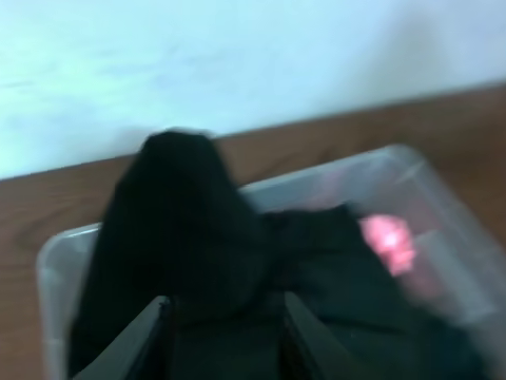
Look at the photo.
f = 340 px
Operator: What's the approach-axis offset to the pink garment at column 386, row 231 from the fingertips?
Options: 105.6 centimeters | 65.2 centimeters | 40.2 centimeters | 24.8 centimeters
Robot: 24.8 centimeters
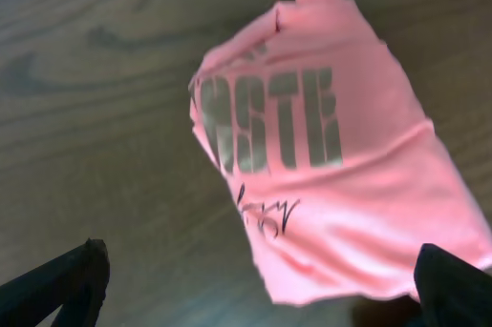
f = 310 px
Operator: What's the approach-axis offset to the pink garment at column 314, row 132 from the fingertips?
Options: 6.0 centimeters | 10.5 centimeters | 18.7 centimeters
Robot: 10.5 centimeters
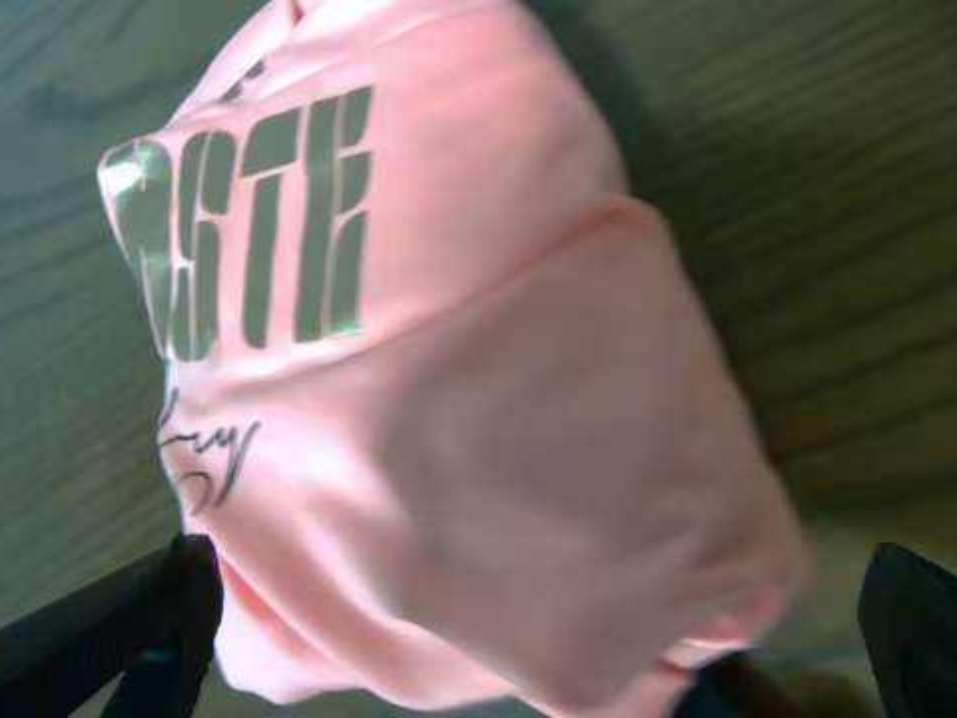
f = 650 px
Operator: What's the approach-axis offset to the pink garment at column 473, row 481 from the fingertips?
Options: 5.3 centimeters | 3.0 centimeters
Robot: 3.0 centimeters
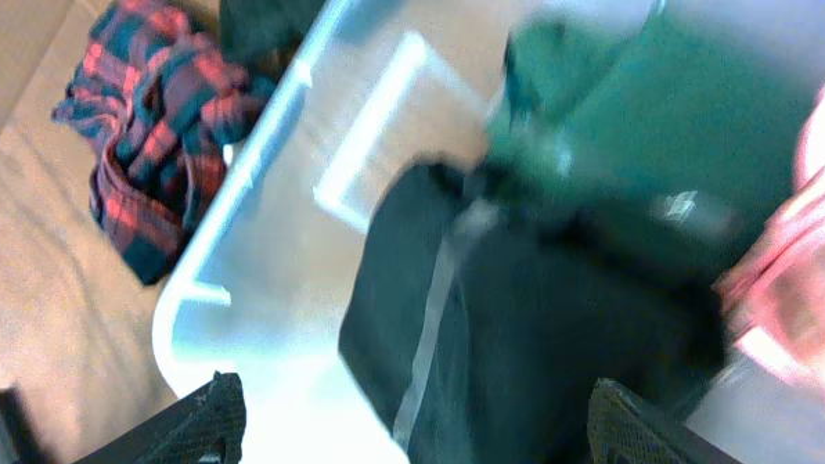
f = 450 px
Operator: What's the approach-axis offset to the green garment at column 647, row 123 from the fingertips?
Options: 121.0 centimeters | 56.3 centimeters | 26.2 centimeters | 12.2 centimeters
Robot: 12.2 centimeters
